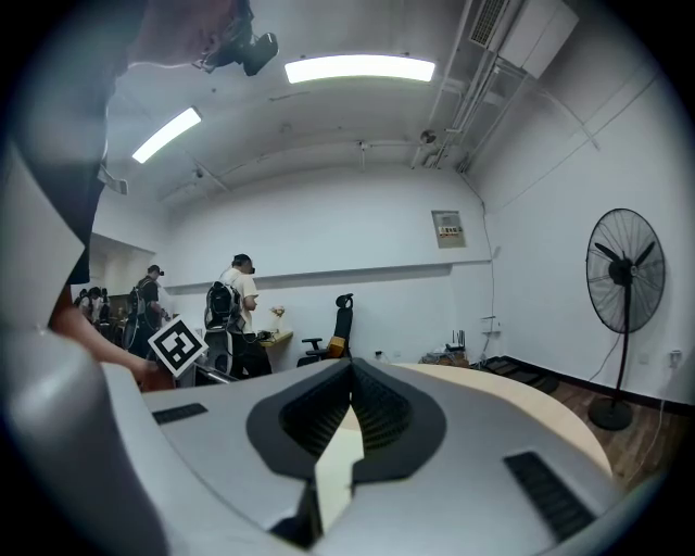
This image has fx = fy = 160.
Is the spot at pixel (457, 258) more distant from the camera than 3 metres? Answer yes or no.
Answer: no
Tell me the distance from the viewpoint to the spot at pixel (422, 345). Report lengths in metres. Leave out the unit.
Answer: 1.92
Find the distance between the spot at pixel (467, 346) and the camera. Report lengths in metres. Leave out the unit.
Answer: 1.80
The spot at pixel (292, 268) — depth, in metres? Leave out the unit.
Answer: 2.01
